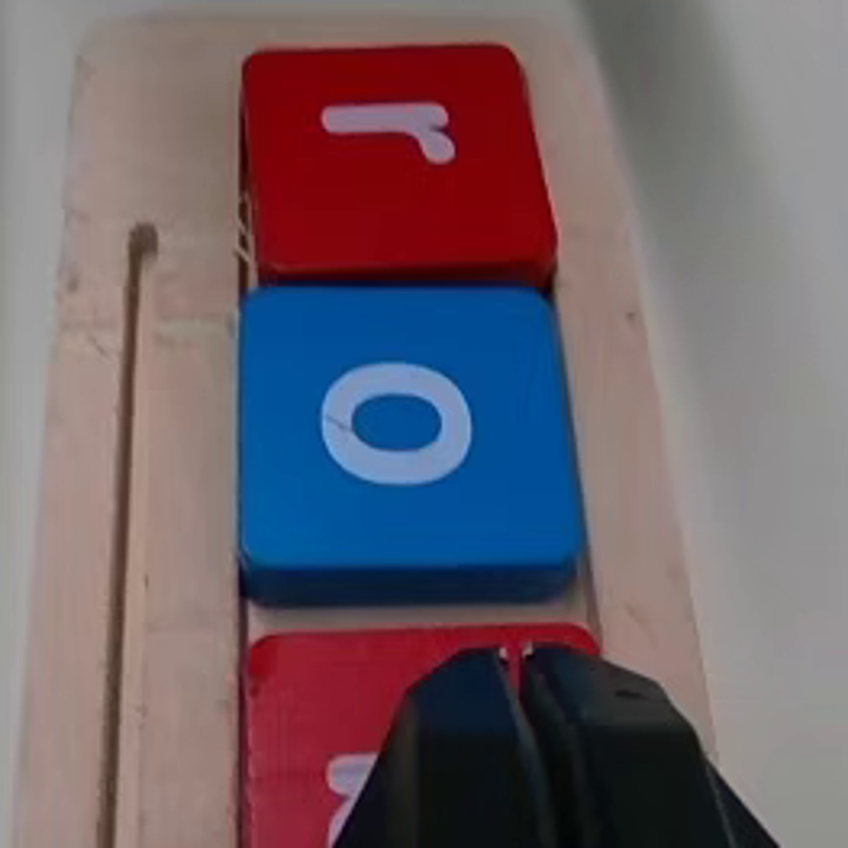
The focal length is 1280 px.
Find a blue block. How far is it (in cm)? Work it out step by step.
Position in the image: (411, 465)
Endpoints: (240, 446), (572, 446)
Size in the image = 572 - 240 = 332 px
Physical size ~ 3.2 cm
Depth = focal length * physical size / size in the image = 1280 * 3.2 / 332 = 12.3 cm
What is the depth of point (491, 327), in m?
0.127
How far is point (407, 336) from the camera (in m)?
0.126
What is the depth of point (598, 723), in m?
0.077
